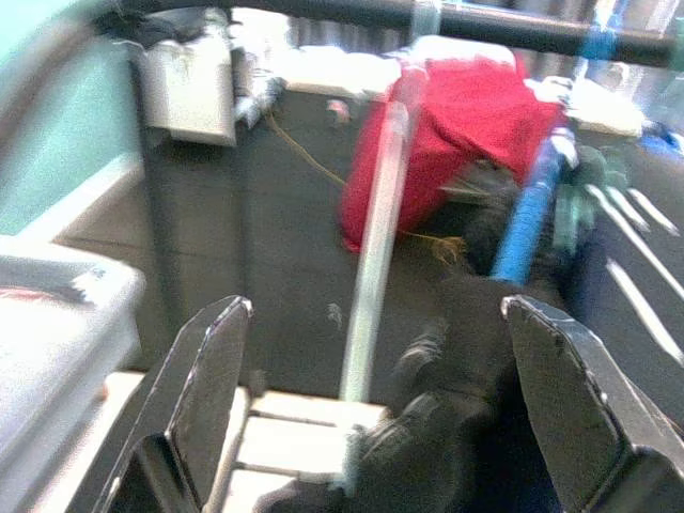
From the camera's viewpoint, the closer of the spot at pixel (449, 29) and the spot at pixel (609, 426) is the spot at pixel (609, 426).
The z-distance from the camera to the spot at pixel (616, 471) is 6.7 centimetres.
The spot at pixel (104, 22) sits 24.3 centimetres from the camera.
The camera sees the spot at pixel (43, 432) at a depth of 65.9 centimetres.
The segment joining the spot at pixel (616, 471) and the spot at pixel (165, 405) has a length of 7.3 centimetres.
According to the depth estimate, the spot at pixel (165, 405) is 7.0 centimetres from the camera.
